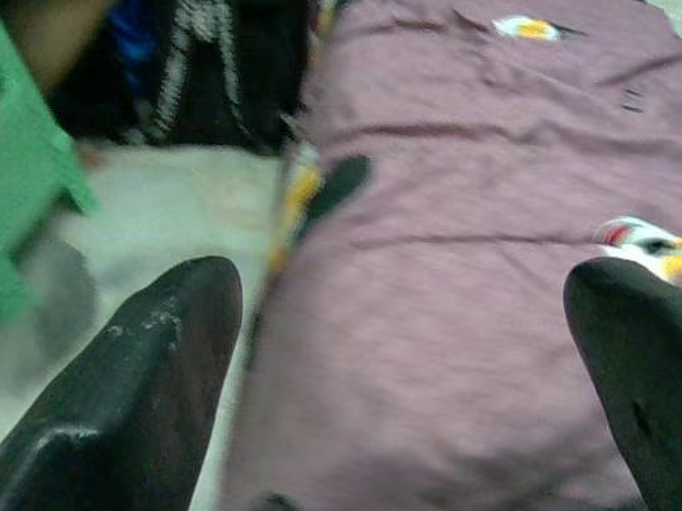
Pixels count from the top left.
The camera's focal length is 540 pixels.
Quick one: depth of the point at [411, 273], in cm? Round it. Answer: 37 cm from the camera.
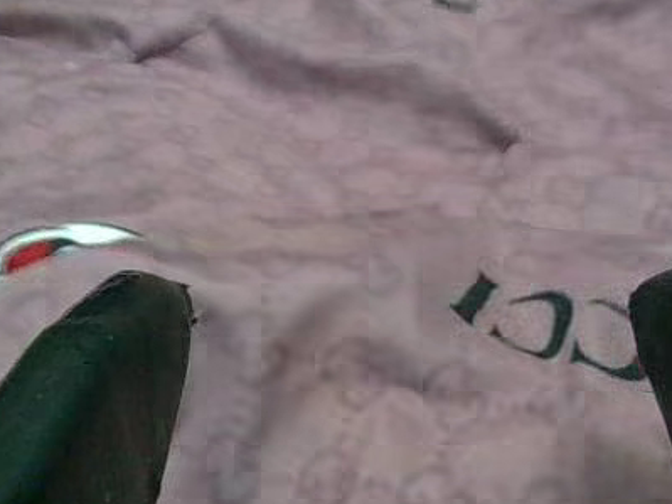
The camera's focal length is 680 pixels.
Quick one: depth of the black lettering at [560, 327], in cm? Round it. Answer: 16 cm from the camera.
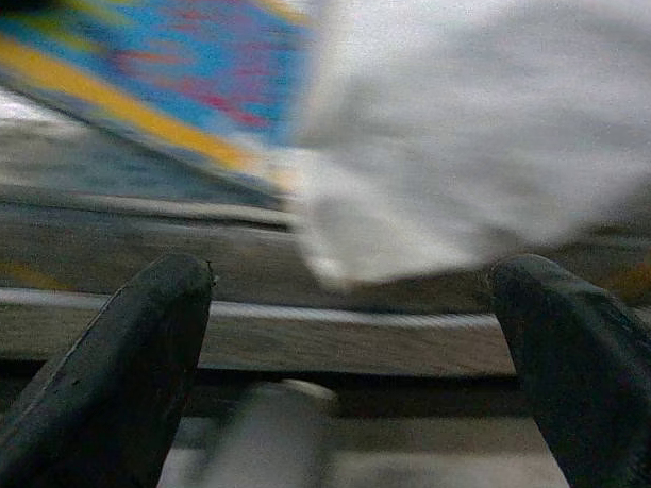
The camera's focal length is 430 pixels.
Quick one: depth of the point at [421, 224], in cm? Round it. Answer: 23 cm from the camera.
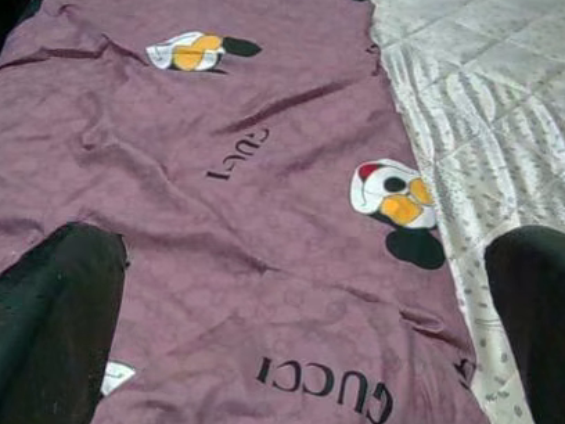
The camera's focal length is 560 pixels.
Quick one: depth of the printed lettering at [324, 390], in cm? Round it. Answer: 35 cm from the camera.
